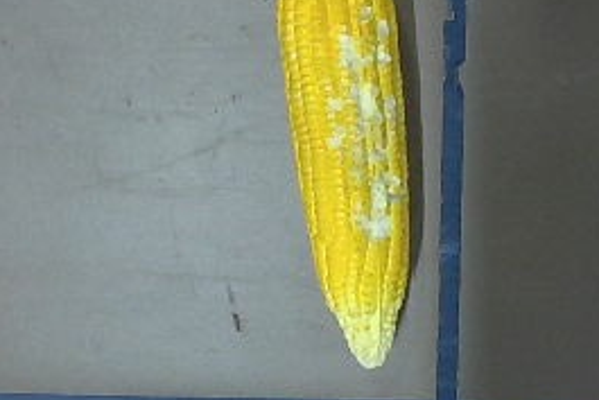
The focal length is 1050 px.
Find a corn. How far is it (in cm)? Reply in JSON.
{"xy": [335, 10], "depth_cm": 44.6}
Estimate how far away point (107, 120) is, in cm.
49.2
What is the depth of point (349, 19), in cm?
44.7
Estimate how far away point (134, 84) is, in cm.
48.9
